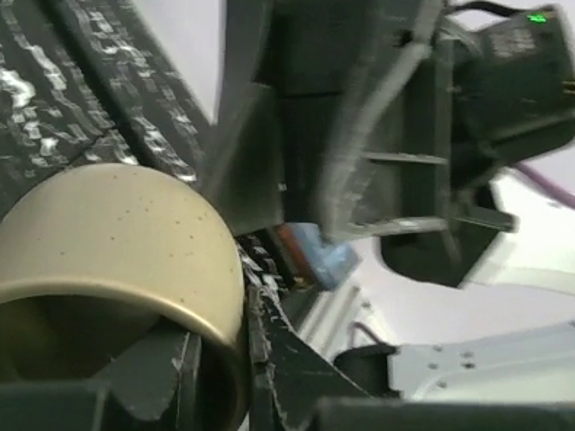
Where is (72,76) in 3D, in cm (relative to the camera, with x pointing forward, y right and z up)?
(57.4, -22.5, 14.5)

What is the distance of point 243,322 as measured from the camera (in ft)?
0.39

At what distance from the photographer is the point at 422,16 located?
0.629 ft

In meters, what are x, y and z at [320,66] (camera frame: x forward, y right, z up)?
(0.223, 0.013, 0.058)

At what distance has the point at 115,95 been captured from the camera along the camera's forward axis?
0.59 m

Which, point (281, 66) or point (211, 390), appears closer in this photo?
point (211, 390)

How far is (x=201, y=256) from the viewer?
114mm

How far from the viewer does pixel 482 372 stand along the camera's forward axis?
476mm

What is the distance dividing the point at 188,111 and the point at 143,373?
66.4 cm

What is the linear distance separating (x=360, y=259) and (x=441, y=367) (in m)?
0.34

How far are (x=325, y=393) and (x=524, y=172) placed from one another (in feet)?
1.11

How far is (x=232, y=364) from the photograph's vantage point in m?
0.11

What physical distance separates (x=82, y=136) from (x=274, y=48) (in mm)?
389

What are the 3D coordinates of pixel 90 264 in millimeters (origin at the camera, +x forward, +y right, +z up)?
(98, -35, -9)

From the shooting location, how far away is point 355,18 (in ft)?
0.71

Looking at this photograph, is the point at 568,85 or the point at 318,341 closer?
the point at 568,85

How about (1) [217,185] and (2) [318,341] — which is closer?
(1) [217,185]

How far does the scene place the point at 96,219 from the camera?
108mm

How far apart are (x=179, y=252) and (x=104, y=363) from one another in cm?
5.5

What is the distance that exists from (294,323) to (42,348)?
1.899ft

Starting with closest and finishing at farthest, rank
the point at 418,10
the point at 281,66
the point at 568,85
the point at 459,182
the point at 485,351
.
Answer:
the point at 418,10, the point at 281,66, the point at 568,85, the point at 459,182, the point at 485,351

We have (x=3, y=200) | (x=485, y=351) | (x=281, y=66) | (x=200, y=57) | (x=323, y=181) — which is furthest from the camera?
(x=200, y=57)

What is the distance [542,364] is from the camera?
0.46m
